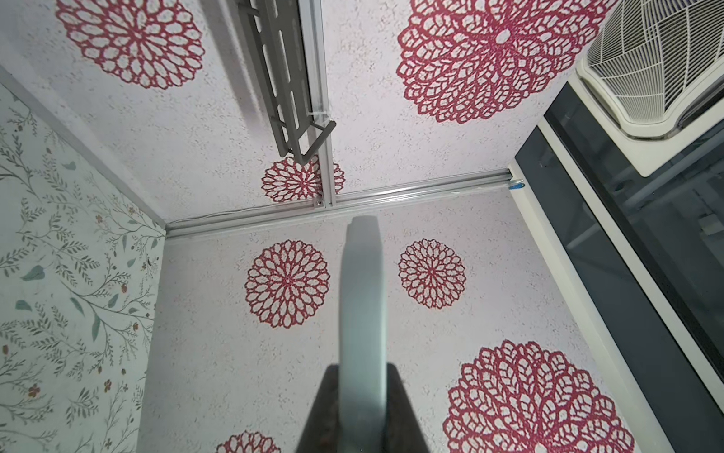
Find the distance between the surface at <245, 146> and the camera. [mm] Around 632 millimetres.
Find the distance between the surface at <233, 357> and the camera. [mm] Around 690 millimetres.
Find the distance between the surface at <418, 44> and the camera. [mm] Around 498 millimetres.
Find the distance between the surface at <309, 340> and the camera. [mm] Around 707 millimetres.
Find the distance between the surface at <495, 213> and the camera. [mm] Around 856 millimetres.
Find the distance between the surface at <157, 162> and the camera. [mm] Around 620 millimetres.
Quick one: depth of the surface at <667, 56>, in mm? Somewhere near 1320 millimetres.
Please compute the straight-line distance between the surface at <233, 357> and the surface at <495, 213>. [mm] 743 millimetres or so.
